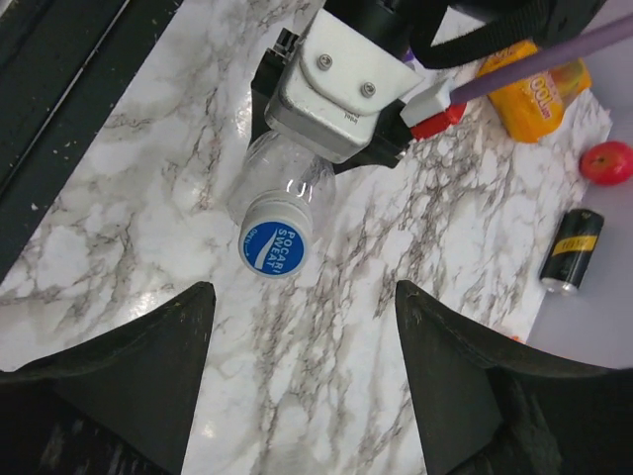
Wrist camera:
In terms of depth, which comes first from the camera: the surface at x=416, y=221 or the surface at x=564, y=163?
surface at x=416, y=221

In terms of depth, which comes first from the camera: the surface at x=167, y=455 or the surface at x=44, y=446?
surface at x=44, y=446

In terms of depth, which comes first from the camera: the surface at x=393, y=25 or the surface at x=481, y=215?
surface at x=393, y=25

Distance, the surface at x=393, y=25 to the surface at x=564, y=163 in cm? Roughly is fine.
62

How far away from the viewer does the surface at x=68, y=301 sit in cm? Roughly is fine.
35

